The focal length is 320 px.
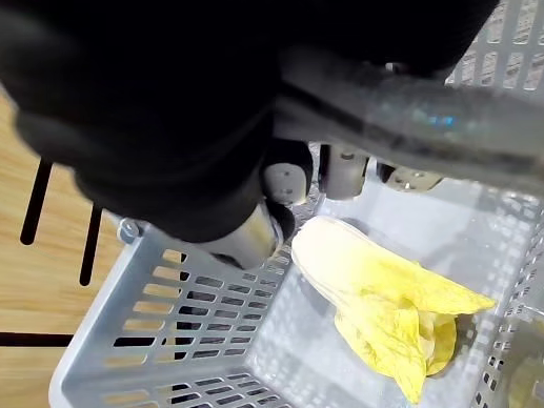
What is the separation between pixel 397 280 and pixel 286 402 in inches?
6.47

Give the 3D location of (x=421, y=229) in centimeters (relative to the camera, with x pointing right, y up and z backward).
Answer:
(15.5, -2.7, -32.1)

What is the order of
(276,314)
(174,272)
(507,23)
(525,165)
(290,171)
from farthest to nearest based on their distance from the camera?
1. (276,314)
2. (174,272)
3. (507,23)
4. (290,171)
5. (525,165)

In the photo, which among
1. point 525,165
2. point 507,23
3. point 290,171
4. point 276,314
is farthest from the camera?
point 276,314

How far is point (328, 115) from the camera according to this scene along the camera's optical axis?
6.2 centimetres

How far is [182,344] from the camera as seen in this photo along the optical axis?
282 mm

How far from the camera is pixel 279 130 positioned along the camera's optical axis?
73 millimetres

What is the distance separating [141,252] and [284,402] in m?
0.208

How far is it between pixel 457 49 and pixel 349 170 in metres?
0.041

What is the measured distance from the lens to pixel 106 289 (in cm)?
22.8

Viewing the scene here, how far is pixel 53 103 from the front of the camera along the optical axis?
0.045 metres

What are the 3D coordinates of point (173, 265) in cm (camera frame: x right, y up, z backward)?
(-7.3, -4.5, -23.6)

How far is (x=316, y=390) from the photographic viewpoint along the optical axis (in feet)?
1.007

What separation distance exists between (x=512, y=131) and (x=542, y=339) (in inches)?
6.19

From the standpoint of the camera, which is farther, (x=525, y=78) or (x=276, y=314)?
(x=276, y=314)

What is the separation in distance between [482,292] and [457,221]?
7.0 cm

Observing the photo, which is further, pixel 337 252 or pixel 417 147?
pixel 337 252

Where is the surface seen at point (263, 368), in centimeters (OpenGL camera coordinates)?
(-0.9, -17.6, -33.6)

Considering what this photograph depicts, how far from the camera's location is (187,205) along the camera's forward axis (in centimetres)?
6.3

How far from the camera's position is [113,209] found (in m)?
0.066

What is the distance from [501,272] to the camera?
272 mm

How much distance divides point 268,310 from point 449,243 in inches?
7.99

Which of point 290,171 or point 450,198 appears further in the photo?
point 450,198
